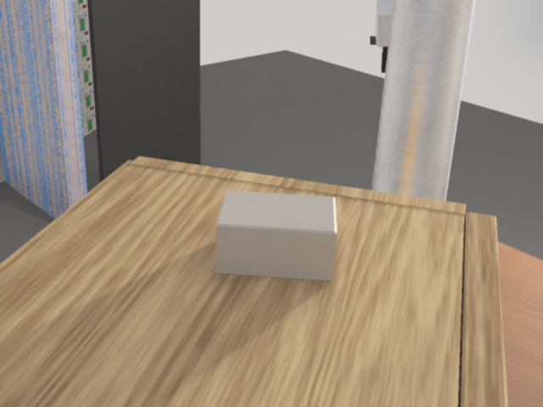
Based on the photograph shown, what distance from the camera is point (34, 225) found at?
10.745 ft

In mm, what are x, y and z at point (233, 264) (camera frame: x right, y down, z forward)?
(-15, 24, 267)

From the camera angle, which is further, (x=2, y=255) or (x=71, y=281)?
(x=2, y=255)

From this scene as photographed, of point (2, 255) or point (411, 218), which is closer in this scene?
point (411, 218)

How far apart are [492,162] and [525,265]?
3.111 meters

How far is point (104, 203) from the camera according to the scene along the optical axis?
322 millimetres

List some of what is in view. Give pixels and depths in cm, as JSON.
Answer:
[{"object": "block", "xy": [277, 236], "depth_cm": 26.0}]

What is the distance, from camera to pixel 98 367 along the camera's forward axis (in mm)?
217

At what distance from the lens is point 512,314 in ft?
3.810

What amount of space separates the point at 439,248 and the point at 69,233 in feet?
0.519

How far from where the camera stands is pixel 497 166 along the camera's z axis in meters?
4.208

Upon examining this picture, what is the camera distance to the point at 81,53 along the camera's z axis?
13.678 feet

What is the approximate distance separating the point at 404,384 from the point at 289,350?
0.039 metres

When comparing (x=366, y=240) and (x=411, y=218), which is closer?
(x=366, y=240)

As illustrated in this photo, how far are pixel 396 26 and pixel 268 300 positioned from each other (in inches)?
16.41

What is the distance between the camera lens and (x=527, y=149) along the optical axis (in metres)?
4.496

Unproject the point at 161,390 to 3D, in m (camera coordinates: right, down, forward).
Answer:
(-0.033, 0.057, 0.209)

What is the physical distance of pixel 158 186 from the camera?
0.340 m
